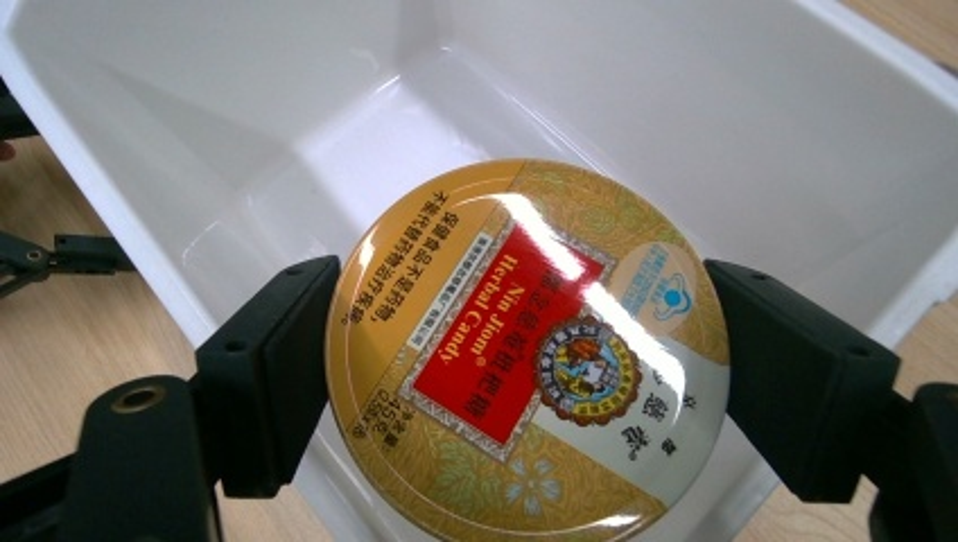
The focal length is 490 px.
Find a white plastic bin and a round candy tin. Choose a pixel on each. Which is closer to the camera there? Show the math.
White plastic bin: pixel (245, 120), depth ≈ 23.2 cm
Round candy tin: pixel (527, 344), depth ≈ 8.2 cm
Comparison: 8.2 < 23.2
Answer: round candy tin
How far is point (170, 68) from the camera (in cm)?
19.1
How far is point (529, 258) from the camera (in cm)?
8.5
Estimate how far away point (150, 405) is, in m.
0.060
